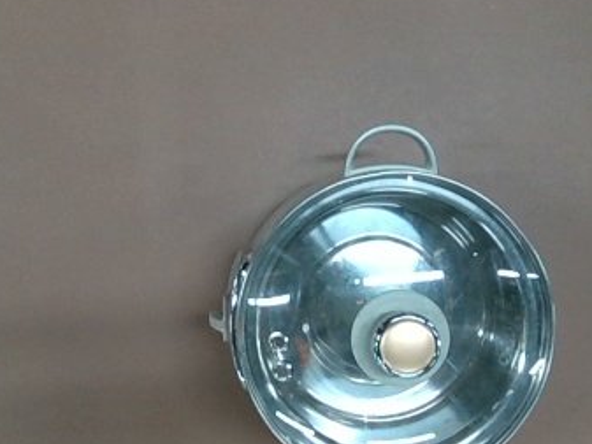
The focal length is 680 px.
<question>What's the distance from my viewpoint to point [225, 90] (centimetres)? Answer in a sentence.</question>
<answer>Point [225, 90] is at a depth of 63.5 cm.</answer>
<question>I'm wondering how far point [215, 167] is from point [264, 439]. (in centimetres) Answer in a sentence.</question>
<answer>The vector from point [264, 439] to point [215, 167] has a length of 26.2 cm.</answer>
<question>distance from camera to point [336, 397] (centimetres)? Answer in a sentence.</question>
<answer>From the lens, point [336, 397] is about 58.4 cm away.</answer>
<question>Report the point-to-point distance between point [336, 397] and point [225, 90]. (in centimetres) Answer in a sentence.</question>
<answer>A straight line from point [336, 397] to point [225, 90] would be 29.6 cm long.</answer>
